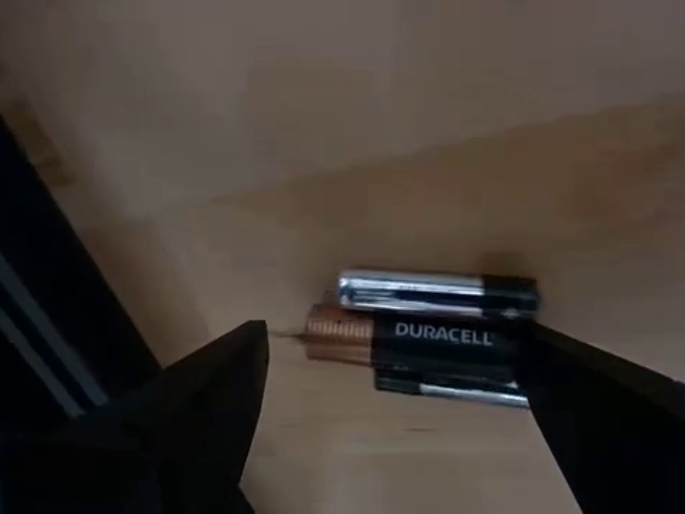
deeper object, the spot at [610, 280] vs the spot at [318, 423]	the spot at [318, 423]
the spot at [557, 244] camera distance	0.10 m
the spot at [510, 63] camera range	0.08 m
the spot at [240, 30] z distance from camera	0.09 m
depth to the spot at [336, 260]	0.12 m
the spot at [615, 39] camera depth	0.08 m
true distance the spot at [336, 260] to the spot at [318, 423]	0.07 m
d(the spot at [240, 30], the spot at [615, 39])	0.07 m
